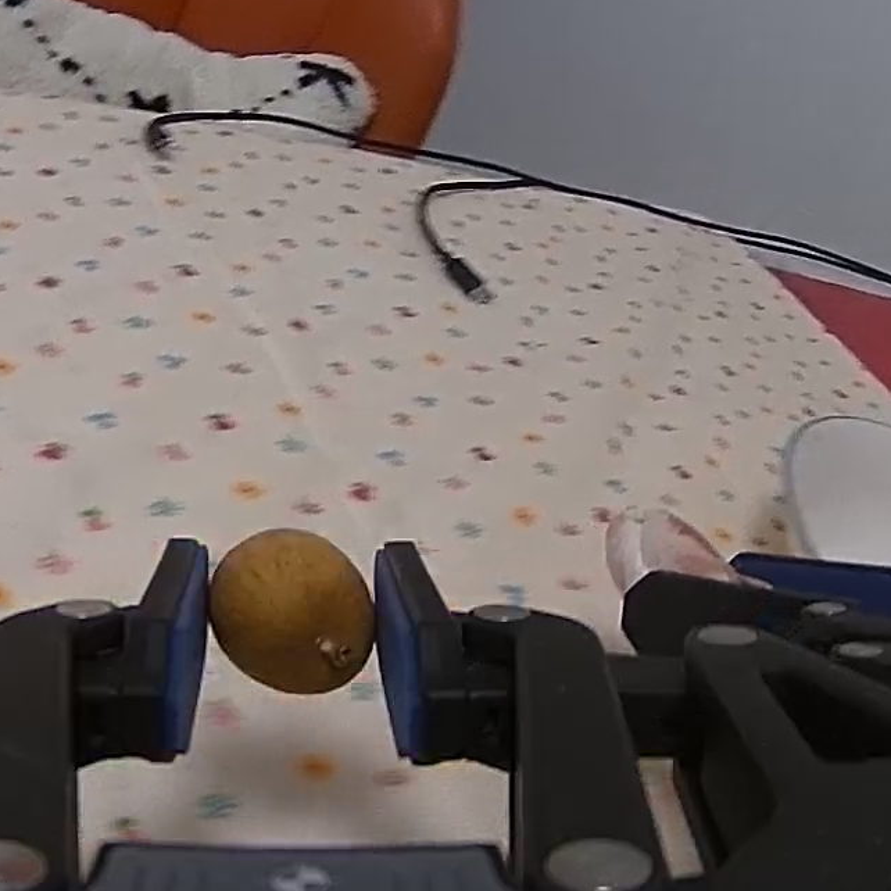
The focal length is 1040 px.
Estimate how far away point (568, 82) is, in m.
1.530
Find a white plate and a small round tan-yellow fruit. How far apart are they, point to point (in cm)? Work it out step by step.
White plate: at (873, 487), depth ≈ 35.2 cm
Small round tan-yellow fruit: at (287, 607), depth ≈ 13.7 cm
Difference in the image plane ≈ 22.3 cm
Depth difference = 35.2 - 13.7 = 21.5 cm
Total distance = √(difference in the image plane² + depth difference²) = √(22.3² + 21.5²) = 31.0 cm
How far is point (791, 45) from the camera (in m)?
1.145
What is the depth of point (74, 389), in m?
0.287
